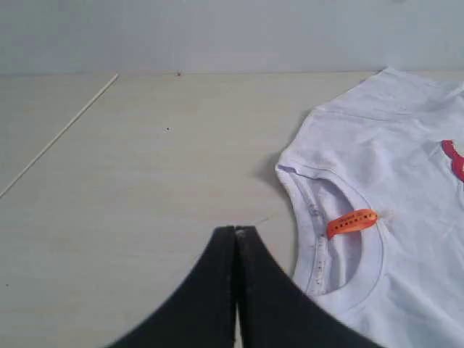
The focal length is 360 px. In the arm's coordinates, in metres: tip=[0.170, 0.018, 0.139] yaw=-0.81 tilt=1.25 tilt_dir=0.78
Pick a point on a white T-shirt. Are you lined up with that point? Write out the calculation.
White T-shirt: pixel (366, 150)
Where the gripper would land if lowered straight down: below the picture
Error right in the picture ≈ 0.156 m
Error up in the picture ≈ 0.280 m
Picture right, in the arm's axes = (cos(yaw), sin(yaw)) = (cos(-0.81), sin(-0.81)) = (0.689, -0.724)
Picture up, in the arm's axes = (-sin(yaw), cos(yaw)) = (0.724, 0.689)
Move = error right × picture right + error up × picture up = 0.156 × (0.689, -0.724) + 0.280 × (0.724, 0.689) = (0.310, 0.080) m
Target = tip + move = (0.170, 0.018) + (0.310, 0.080) = (0.480, 0.098) m
Length of the move = √(0.310² + 0.080²) = 0.320 m
Lined up (within 0.02 m)? 0.320 ≥ 0.02, so no
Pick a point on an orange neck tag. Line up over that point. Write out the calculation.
Orange neck tag: pixel (361, 219)
Where the gripper would land if lowered straight down: below the picture
Error right in the picture ≈ 0.112 m
Error up in the picture ≈ 0.153 m
Picture right, in the arm's axes = (cos(yaw), sin(yaw)) = (cos(-0.81), sin(-0.81)) = (0.689, -0.724)
Picture up, in the arm's axes = (-sin(yaw), cos(yaw)) = (0.724, 0.689)
Move = error right × picture right + error up × picture up = 0.112 × (0.689, -0.724) + 0.153 × (0.724, 0.689) = (0.188, 0.024) m
Target = tip + move = (0.170, 0.018) + (0.188, 0.024) = (0.358, 0.042) m
Length of the move = √(0.188² + 0.024²) = 0.190 m
Lined up already (within 0.02 m)? 0.190 ≥ 0.02, so no
